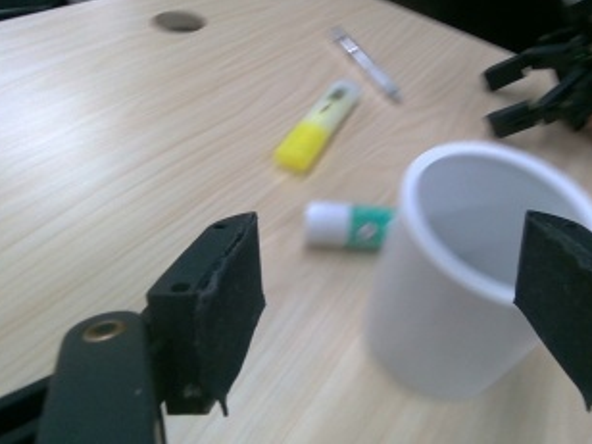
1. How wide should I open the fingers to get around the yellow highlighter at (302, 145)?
Around 2.5 cm across.
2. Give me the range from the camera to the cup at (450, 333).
It's roughly 16.6 cm from the lens.
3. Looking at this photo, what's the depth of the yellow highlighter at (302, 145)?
Around 30.0 cm.
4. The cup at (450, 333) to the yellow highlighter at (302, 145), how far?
Around 18.1 cm.
